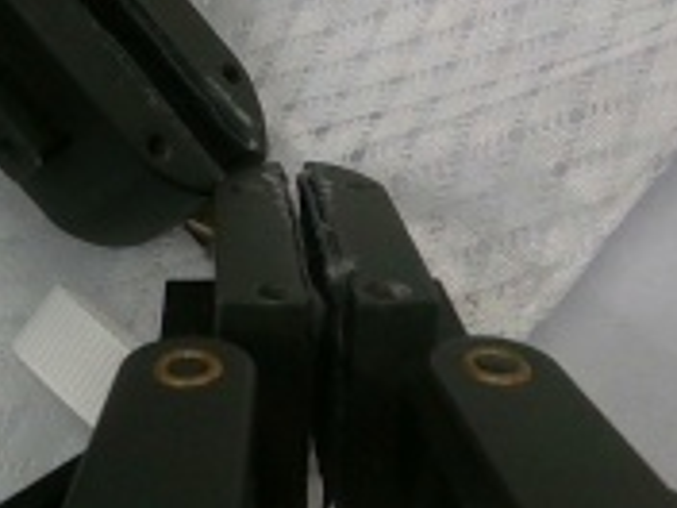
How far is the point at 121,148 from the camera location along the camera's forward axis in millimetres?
93

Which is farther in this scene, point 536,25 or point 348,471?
point 536,25

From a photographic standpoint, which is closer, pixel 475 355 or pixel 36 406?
pixel 475 355

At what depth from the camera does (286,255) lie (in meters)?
0.078

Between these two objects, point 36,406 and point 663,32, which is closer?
point 36,406

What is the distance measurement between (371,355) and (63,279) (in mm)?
62

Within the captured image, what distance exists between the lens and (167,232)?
0.377ft

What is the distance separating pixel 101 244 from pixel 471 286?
48mm

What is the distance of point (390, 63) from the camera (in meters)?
0.123

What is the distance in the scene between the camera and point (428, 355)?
0.232 feet

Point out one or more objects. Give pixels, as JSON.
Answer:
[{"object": "tag", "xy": [71, 344]}]

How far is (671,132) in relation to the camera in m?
0.115

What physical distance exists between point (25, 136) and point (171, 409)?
4.9cm

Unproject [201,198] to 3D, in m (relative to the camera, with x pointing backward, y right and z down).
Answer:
(-0.099, -0.017, -0.007)

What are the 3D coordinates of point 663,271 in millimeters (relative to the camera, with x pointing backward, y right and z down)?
(-110, 40, 2)

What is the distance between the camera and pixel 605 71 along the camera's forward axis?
119 millimetres

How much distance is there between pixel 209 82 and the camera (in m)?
0.103
